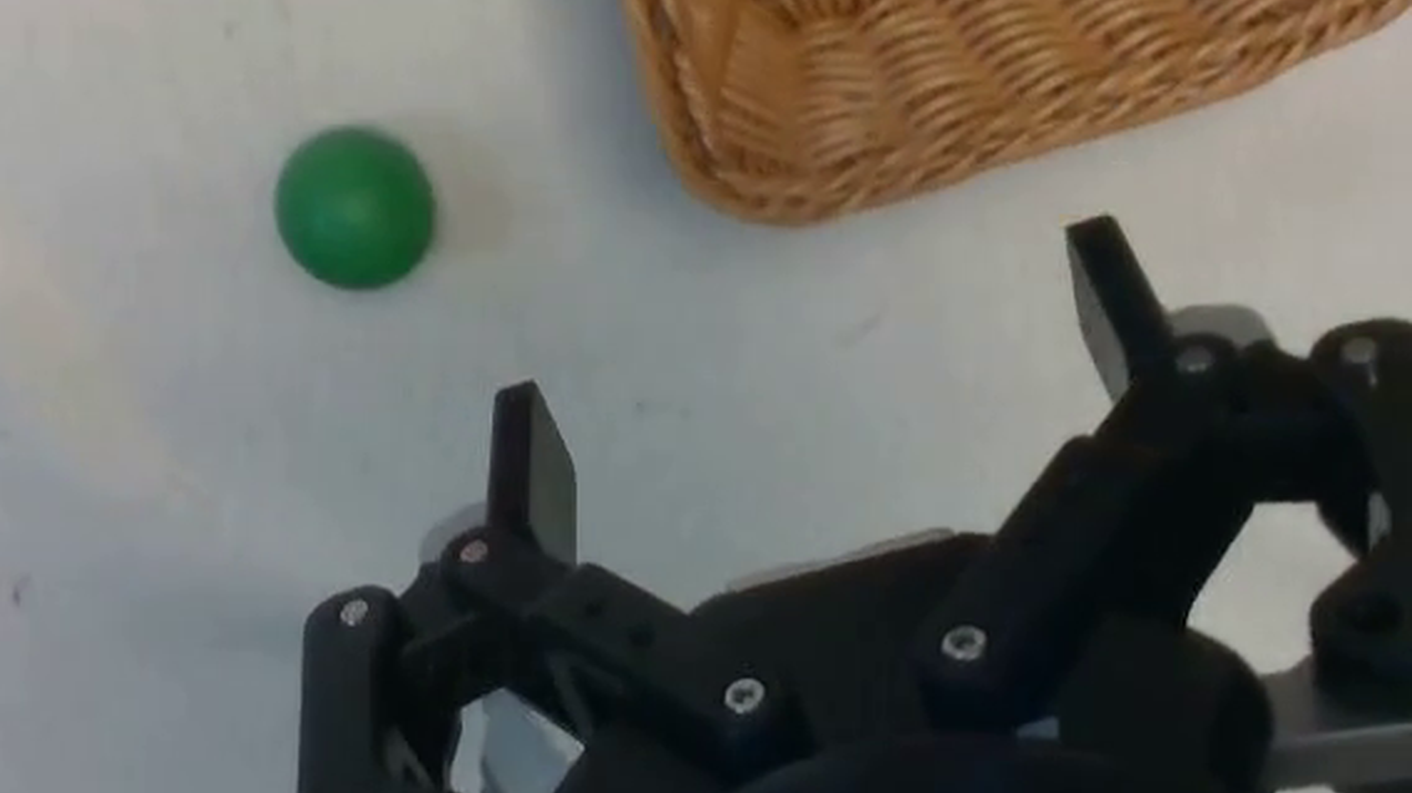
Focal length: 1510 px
> If the arm reached for the image centre instead of the green ball, which way would it need to shift to reach the green ball, left or right?
Left
> The green ball would vanish from the frame earliest under a pan in which direction, right or left?
Right
